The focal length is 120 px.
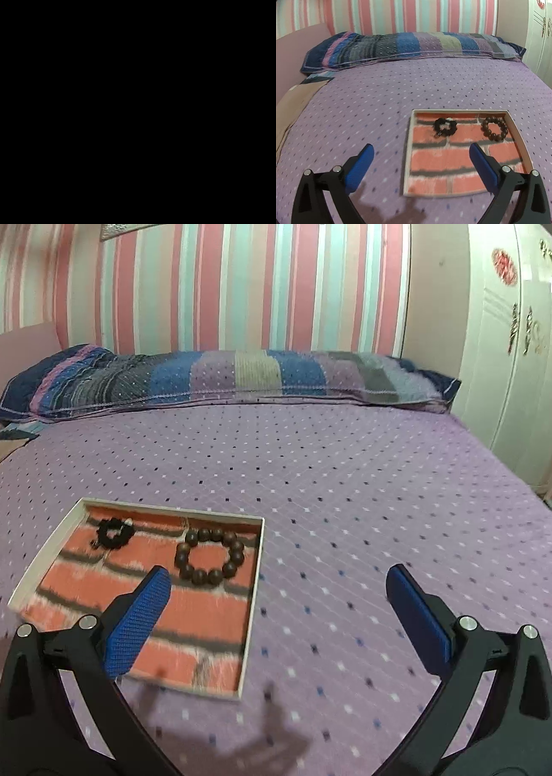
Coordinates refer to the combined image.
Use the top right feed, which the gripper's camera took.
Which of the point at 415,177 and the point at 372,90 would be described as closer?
the point at 415,177

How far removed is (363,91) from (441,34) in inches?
36.44

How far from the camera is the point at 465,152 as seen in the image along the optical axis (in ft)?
0.911

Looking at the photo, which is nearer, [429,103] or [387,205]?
[387,205]

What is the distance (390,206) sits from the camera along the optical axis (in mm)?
193

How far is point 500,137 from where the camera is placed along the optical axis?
28.1 cm

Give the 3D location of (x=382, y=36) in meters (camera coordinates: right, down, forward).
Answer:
(-0.336, -0.772, 1.043)

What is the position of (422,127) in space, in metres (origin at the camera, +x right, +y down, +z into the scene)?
(0.026, 0.045, 0.349)

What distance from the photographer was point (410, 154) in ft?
0.928

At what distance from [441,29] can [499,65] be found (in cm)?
86.4

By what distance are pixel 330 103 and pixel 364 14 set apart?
1.236 m

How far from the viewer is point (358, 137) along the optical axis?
33.6 cm

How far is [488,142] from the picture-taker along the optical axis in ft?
0.947

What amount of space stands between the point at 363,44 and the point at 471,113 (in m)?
0.967

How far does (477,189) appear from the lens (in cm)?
20.2

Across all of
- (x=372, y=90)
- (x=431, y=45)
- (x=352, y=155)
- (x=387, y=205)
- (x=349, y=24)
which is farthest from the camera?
(x=349, y=24)

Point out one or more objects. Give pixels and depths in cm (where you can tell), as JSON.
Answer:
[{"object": "brown wooden bead bracelet", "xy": [494, 126]}, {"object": "tan cloth", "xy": [289, 107]}, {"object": "black bracelet", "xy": [445, 126]}, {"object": "long striped pillow", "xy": [412, 47], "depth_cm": 77.1}, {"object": "shallow white-rimmed tray", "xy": [408, 151], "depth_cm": 26.3}]

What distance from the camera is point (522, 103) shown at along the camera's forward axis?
392mm
